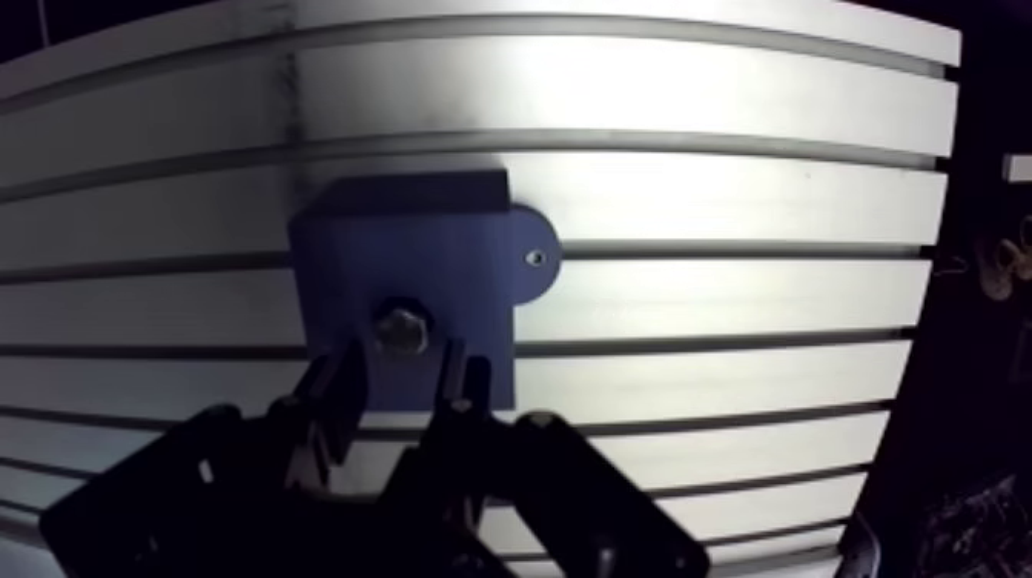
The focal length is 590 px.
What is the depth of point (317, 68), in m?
0.226
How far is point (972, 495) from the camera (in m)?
1.567
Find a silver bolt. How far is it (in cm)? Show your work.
Pixel: (403, 329)
Endpoints: (375, 331), (429, 331)
Apparent size = 429 - 375 = 54 px
Real size ~ 1.8 cm
Distance from the camera = focal length * real size / apparent size = 590 * 1.8 / 54 = 19.7 cm
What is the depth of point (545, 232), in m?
0.243
